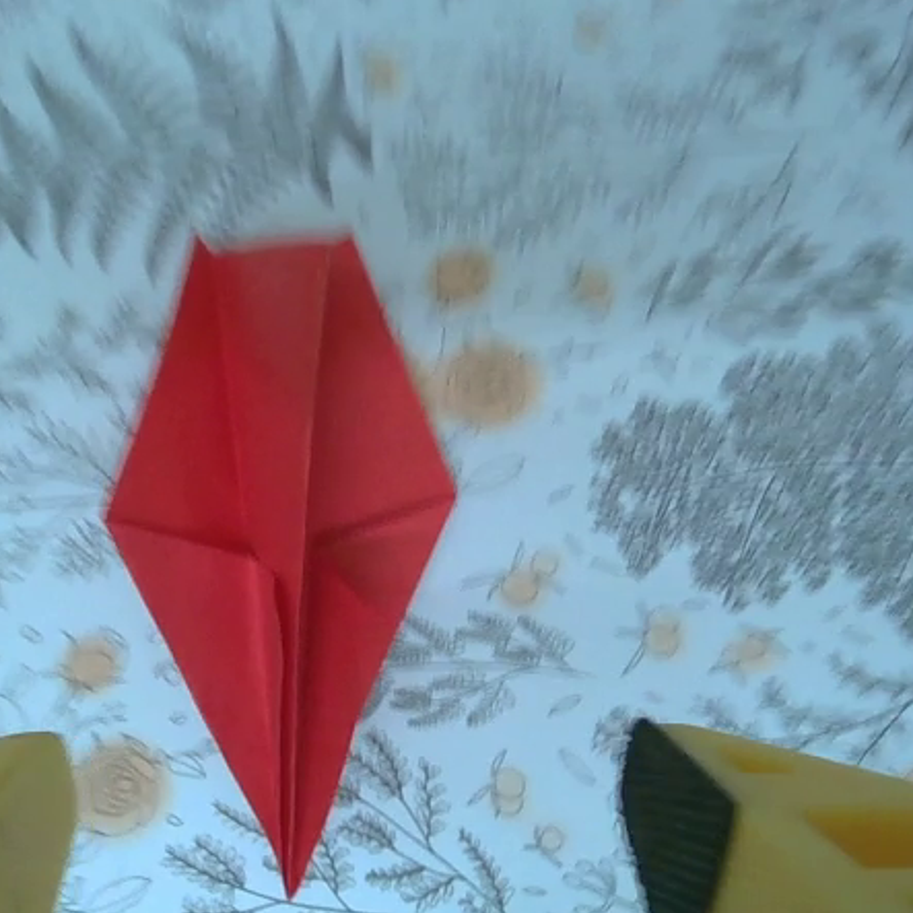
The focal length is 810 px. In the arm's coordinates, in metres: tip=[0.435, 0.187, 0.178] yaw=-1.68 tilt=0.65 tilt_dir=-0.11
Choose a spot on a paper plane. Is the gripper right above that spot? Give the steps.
Paper plane: pixel (283, 512)
Where the gripper would land: (347, 682)
Gap right in the image ≈ -0.018 m
Gap up in the image ≈ 0.049 m
Image right, in the arm's axes = (cos(yaw), sin(yaw)) = (cos(-1.68), sin(-1.68)) = (-0.109, -0.994)
Image up, in the arm's axes = (-sin(yaw), cos(yaw)) = (0.994, -0.109)
Move = gap right × image right + gap up × image up = -0.018 × (-0.109, -0.994) + 0.049 × (0.994, -0.109) = (0.051, 0.013) m
Target = tip + move = (0.435, 0.187) + (0.051, 0.013) = (0.486, 0.200) m
Distance to move = √(0.051² + 0.013²) = 0.053 m
Lined up (within 0.02 m)? 0.053 ≥ 0.02, so no
